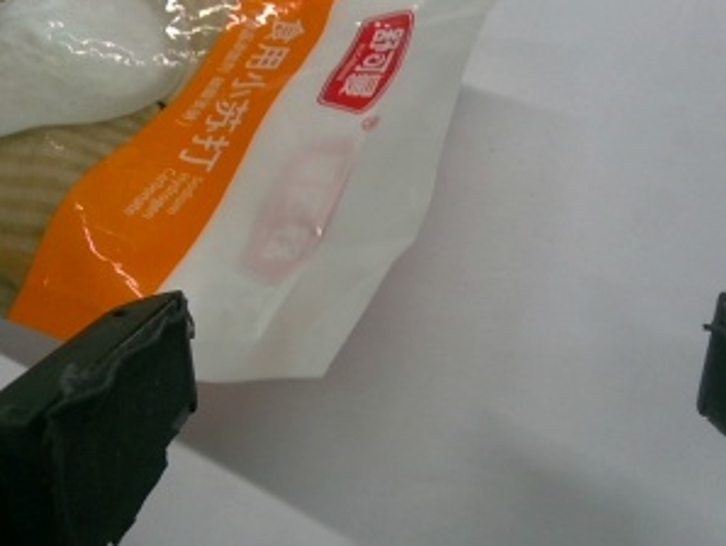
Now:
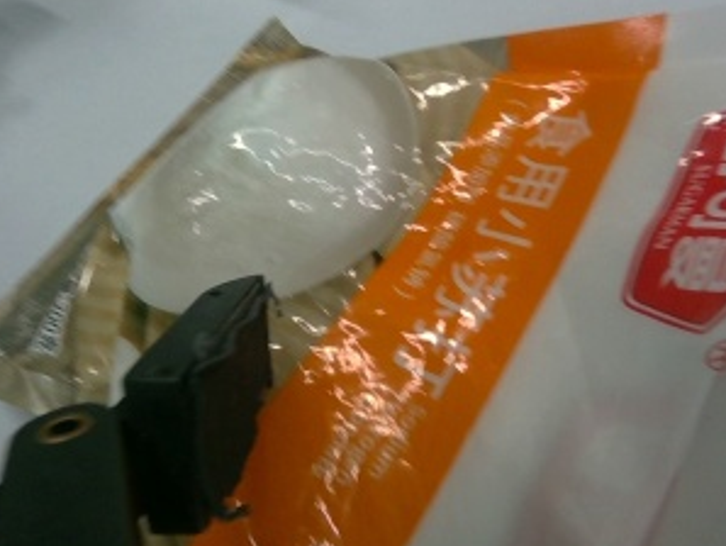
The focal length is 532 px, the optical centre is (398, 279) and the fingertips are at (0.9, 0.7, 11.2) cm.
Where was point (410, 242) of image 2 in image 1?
[186, 95]
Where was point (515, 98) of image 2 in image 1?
[256, 13]
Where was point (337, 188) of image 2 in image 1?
[124, 63]
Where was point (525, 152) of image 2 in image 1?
[262, 42]
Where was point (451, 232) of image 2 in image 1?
[215, 88]
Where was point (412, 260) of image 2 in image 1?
[188, 105]
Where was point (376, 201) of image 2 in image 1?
[158, 72]
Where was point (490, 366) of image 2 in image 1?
[241, 146]
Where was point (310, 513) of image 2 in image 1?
[122, 238]
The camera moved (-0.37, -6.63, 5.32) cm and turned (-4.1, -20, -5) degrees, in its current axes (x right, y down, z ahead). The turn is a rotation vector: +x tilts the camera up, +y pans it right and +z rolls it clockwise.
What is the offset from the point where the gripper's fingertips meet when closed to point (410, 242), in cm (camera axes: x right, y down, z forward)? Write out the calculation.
Match in image 1: (186, 95)
Lens distortion: small
With the camera's turn undone = (186, 95) rotated by (4.1, 20, 5) degrees = (396, 56)
Disparity in y = 56 - 242 = -186 px
Pixels from centre = 56 - 279 = -223 px
Depth = (focal length * move down - pixels from centre * move ahead) / disparity = (532 * (-6.63) - (-223) * 5.32) / (-186) = (-3527.16 - (-1186.36)) / (-186) = -2340.8 / (-186) = 12.6 cm
Right of the camera = (x - centre x) * depth / focal length = (410 - 398) * 12.6 / 532 = 0.3 cm
Down from the camera = (y - centre y) * depth / focal length = (242 - 279) * 12.6 / 532 = -0.9 cm
Offset = (right, down, depth) - fingertips = (0.3, -0.9, 12.6) - (0.9, 0.7, 11.2) = (-0.6, -1.6, 1.4) cm
Between the fingers? no
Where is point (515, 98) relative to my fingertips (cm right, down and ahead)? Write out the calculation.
Match in image 1: (256, 13)
Lens distortion: small
With the camera's turn undone = (256, 13) rotated by (4.1, 20, 5) degrees = (469, -33)
Disparity in y = -33 - 98 = -131 px
Pixels from centre = -33 - 279 = -312 px
Depth = (focal length * move down - pixels from centre * move ahead) / disparity = (532 * (-6.63) - (-312) * 5.32) / (-131) = (-3527.16 - (-1659.84)) / (-131) = -1867.32 / (-131) = 14.3 cm
Right of the camera = (x - centre x) * depth / focal length = (515 - 398) * 14.3 / 532 = 3.1 cm
Down from the camera = (y - centre y) * depth / focal length = (98 - 279) * 14.3 / 532 = -4.9 cm
Offset = (right, down, depth) - fingertips = (3.1, -4.9, 14.3) - (0.9, 0.7, 11.2) = (2.2, -5.6, 3.1) cm
Between the fingers? no
